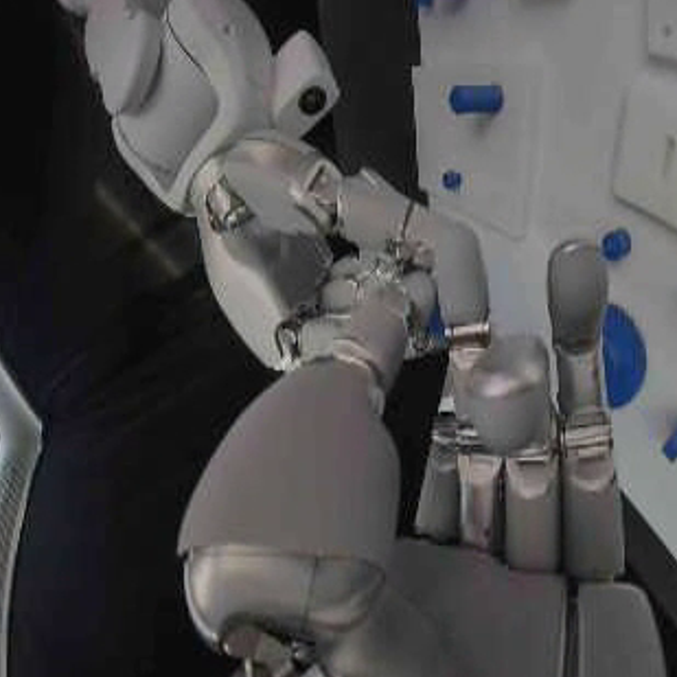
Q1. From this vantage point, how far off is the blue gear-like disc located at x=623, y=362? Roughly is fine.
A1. 5 inches

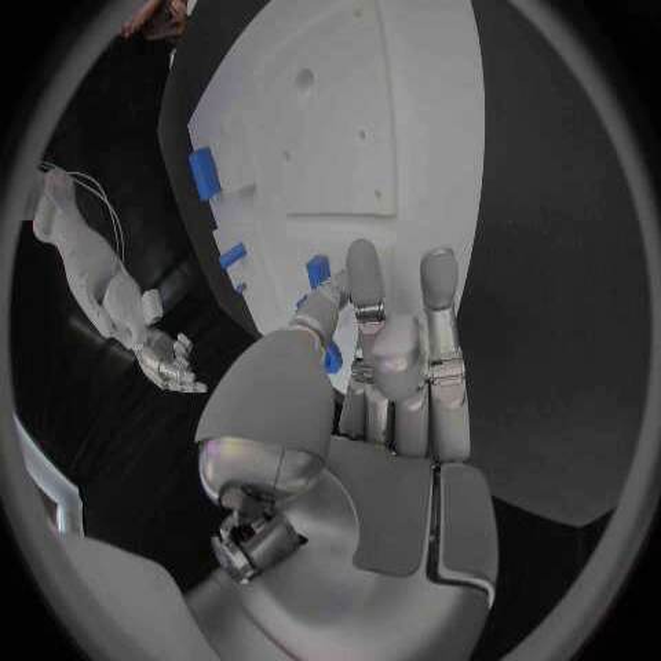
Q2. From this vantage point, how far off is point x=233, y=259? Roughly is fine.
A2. 9 inches

